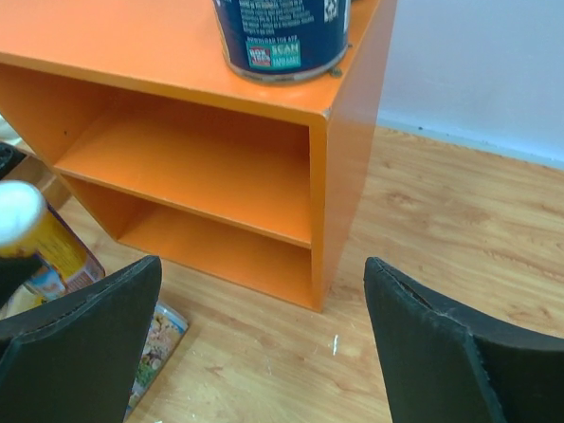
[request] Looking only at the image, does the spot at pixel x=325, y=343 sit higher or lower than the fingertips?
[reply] Lower
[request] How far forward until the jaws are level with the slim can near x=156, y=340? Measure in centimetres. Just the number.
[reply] 9.4
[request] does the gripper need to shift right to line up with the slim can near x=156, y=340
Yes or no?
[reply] No
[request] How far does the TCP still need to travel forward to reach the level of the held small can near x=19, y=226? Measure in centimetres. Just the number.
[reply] 10.9
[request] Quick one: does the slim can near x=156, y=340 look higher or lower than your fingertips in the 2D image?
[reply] Lower
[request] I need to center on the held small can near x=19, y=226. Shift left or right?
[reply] left
